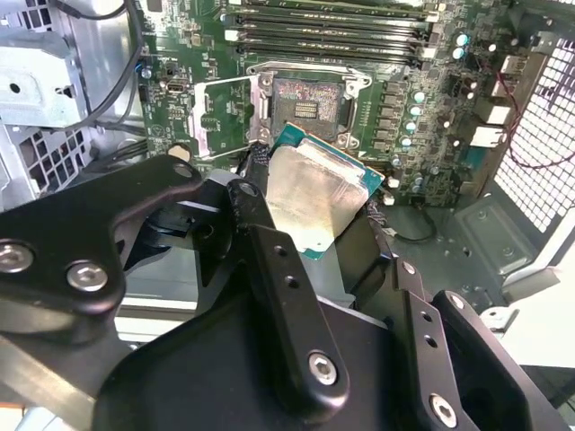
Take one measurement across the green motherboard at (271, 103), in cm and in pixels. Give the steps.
Physical size ≈ 29.9 cm
Edge pixels: (142, 103), (506, 103)
Size in pixels = 506 - 142 = 364 px
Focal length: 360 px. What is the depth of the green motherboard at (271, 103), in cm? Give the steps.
Distance = focal length * physical size / size in pixels = 360 * 29.9 / 364 = 29.6 cm
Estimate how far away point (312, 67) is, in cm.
28.5
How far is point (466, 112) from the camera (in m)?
0.304
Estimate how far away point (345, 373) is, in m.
0.063
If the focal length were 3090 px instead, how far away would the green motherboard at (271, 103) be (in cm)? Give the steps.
Distance = focal length * physical size / size in pixels = 3090 * 29.9 / 364 = 253.8 cm
